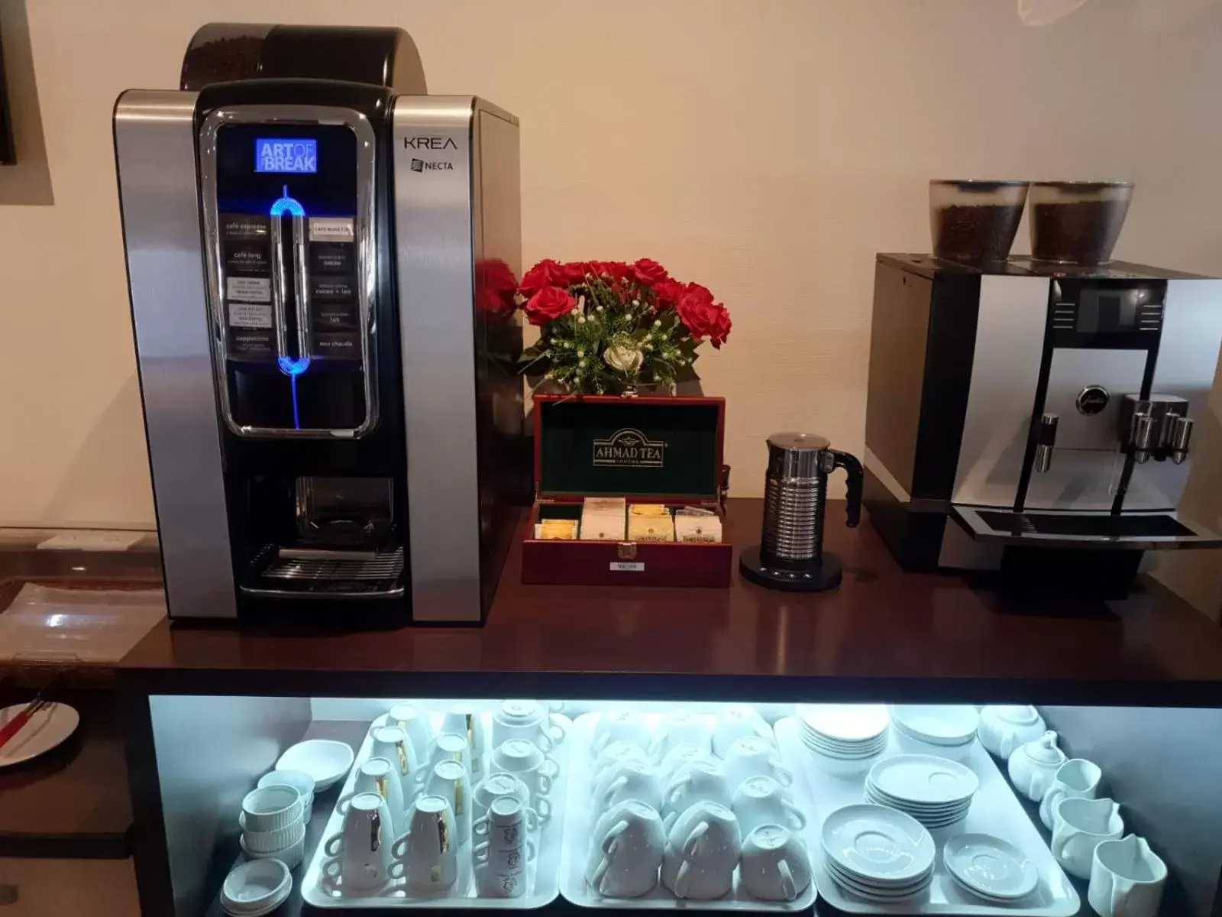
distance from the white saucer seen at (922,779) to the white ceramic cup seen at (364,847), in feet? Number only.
2.3

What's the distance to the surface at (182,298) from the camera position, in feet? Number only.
4.8

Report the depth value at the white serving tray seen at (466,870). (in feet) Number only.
5.4

